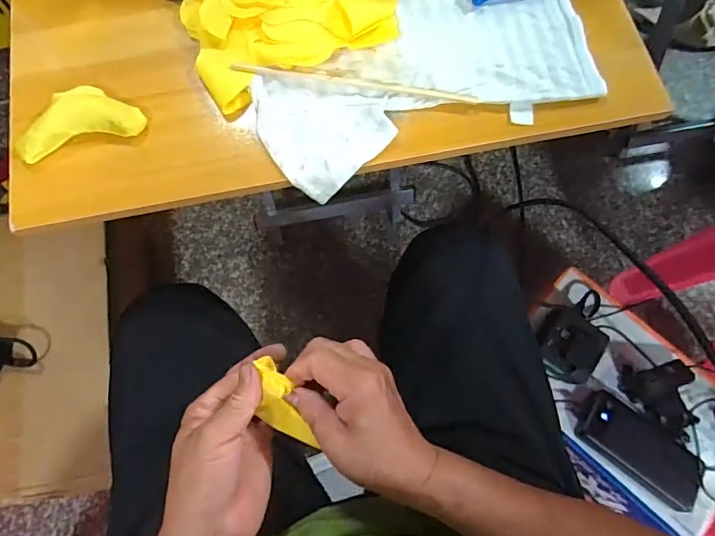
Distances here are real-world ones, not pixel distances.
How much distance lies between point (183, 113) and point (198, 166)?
0.188ft

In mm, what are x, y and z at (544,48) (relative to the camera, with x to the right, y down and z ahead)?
(180, -212, 470)

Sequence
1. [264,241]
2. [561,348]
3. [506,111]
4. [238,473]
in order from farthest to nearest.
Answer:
[264,241] > [561,348] > [506,111] > [238,473]

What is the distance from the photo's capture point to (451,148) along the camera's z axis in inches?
17.82

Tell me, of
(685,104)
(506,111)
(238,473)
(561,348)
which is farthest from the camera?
(685,104)

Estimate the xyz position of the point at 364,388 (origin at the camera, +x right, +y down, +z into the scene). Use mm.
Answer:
(4, 76, 316)

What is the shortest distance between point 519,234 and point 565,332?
34.2 centimetres

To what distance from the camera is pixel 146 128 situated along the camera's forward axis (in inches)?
17.10

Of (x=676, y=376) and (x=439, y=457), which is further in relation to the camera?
(x=676, y=376)

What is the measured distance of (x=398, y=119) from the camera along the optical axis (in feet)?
1.461

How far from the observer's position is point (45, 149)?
42.0 cm

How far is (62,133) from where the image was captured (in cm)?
42.0

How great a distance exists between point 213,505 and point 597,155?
0.957m

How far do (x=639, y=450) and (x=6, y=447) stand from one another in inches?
32.82

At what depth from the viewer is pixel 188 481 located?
11.89 inches

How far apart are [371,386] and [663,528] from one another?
0.549 meters

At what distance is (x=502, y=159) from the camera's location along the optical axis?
39.00 inches

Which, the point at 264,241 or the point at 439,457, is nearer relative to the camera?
the point at 439,457

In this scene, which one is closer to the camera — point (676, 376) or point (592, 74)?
point (592, 74)

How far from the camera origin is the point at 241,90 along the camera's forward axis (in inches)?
17.41

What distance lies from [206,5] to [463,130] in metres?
0.269

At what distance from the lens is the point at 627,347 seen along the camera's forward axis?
0.679m

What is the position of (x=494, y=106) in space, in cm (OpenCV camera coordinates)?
(12.5, -14.8, 44.8)
